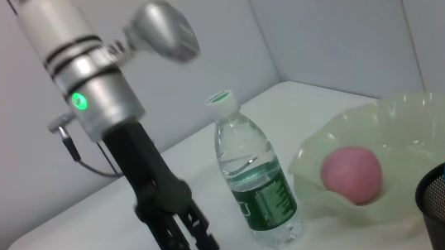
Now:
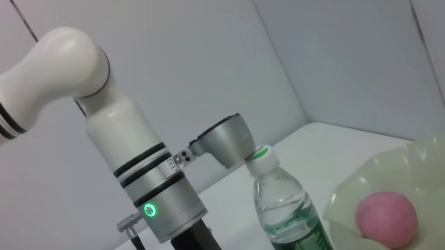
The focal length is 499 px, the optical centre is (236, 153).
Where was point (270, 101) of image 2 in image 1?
[243, 56]
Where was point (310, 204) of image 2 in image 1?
[272, 154]
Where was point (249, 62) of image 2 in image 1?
[222, 14]
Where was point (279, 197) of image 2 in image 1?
[240, 143]
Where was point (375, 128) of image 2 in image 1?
[347, 87]
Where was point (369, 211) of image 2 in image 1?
[334, 164]
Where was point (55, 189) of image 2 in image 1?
[13, 136]
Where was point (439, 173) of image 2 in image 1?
[407, 130]
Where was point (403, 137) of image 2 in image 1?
[374, 97]
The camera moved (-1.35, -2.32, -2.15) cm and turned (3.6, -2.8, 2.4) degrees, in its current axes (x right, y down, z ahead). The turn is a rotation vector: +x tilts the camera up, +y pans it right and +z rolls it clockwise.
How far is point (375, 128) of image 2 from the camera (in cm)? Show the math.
Same point in image 1: (347, 87)
Lens distortion: small
Corrected for the turn = (347, 87) rotated by (-3.6, 2.8, -2.4) degrees = (370, 113)
Disparity in y = 113 - 128 = -15 px
Pixels from centre = 113 - 153 = -40 px
Depth = (focal length * move down - pixels from centre * move ahead) / disparity = (499 * (-2.32) - (-40) * (-2.15)) / (-15) = (-1157.68 - 86) / (-15) = -1243.68 / (-15) = 82.9 cm
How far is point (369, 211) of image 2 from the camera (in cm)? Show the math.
Same point in image 1: (334, 164)
Lens distortion: small
Corrected for the turn = (334, 164) rotated by (-3.6, 2.8, -2.4) degrees = (361, 191)
Disparity in y = 191 - 211 = -20 px
Pixels from centre = 191 - 153 = 38 px
Depth = (focal length * move down - pixels from centre * move ahead) / disparity = (499 * (-2.32) - 38 * (-2.15)) / (-20) = (-1157.68 - (-81.7)) / (-20) = -1075.98 / (-20) = 53.8 cm
